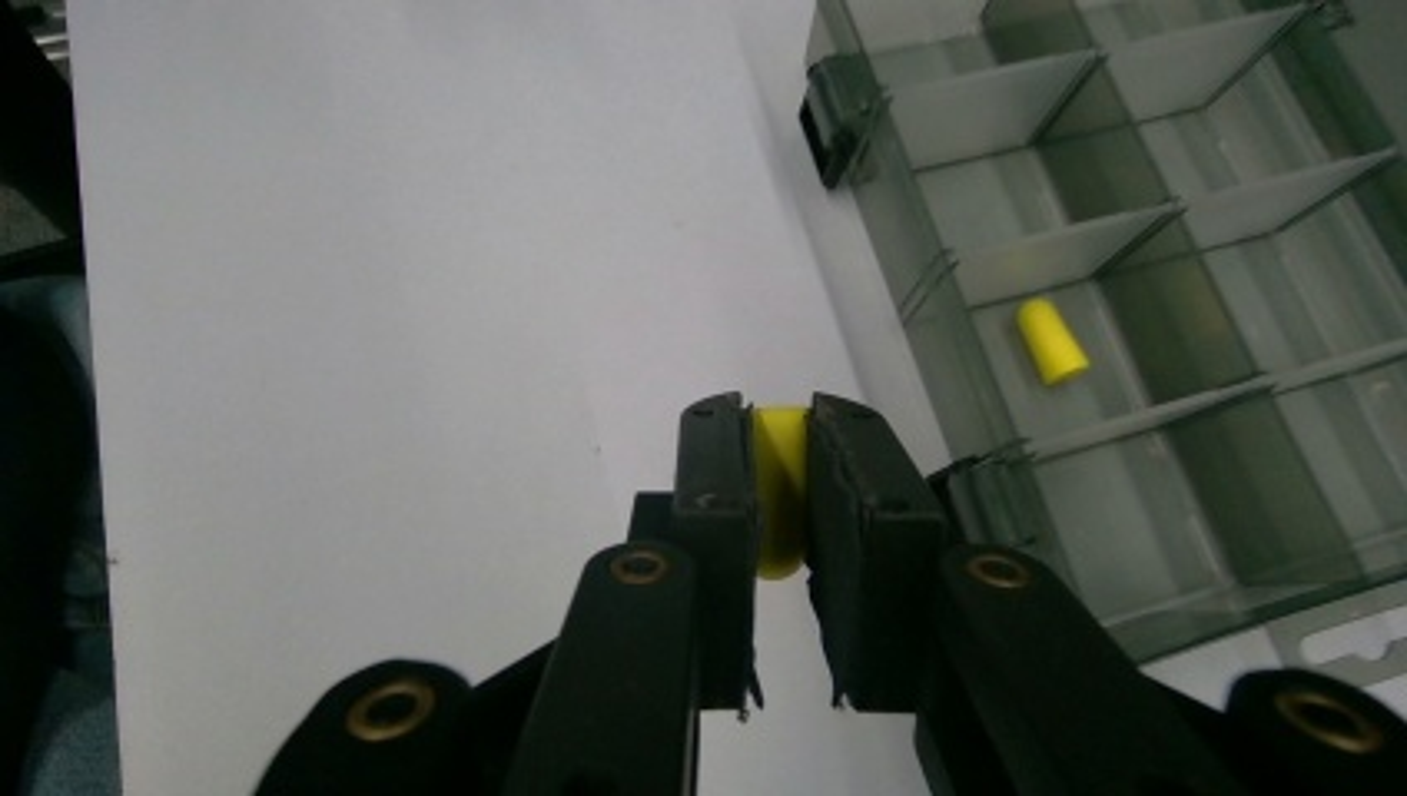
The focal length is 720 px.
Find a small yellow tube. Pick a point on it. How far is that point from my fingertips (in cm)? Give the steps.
Where the fingertips would meet: pixel (759, 439), depth ≈ 11.2 cm
Small yellow tube: pixel (1056, 356), depth ≈ 19.8 cm
Forward = object depth - fingertip depth = 19.8 - 11.2 = 8.6 cm
Right of the fingertips ≈ 8.9 cm
Down from the fingertips ≈ -1.8 cm
Straight-line distance = sqrt(forward^2 + right^2 + down^2) = sqrt(8.6^2 + 8.9^2 + (-1.8)^2) = 12.5 cm
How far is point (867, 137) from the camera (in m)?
0.19
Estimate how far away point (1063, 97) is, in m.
0.21
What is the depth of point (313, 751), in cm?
4.8
